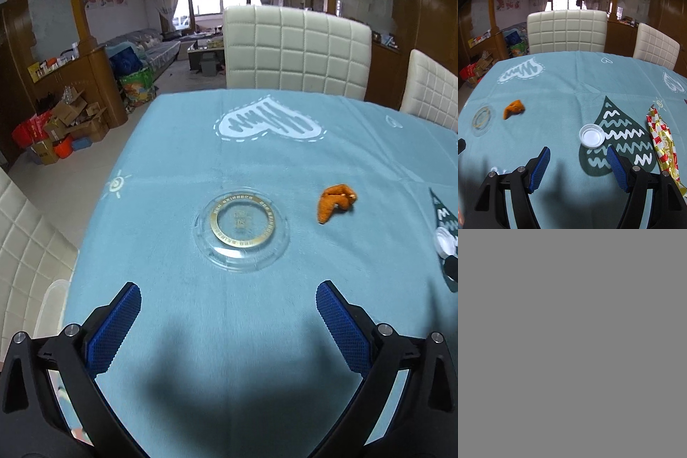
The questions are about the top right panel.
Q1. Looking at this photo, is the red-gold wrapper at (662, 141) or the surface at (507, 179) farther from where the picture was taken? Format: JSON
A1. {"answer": "red-gold wrapper at (662, 141)"}

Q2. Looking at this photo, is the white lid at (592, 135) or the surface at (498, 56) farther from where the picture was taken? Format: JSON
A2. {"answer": "surface at (498, 56)"}

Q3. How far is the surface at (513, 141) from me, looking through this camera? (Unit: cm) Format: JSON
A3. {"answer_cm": 16.7}

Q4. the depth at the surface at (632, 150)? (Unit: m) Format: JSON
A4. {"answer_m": 0.156}

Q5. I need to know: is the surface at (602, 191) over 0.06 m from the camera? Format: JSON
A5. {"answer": true}

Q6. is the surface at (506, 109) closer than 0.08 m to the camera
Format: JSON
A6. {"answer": false}

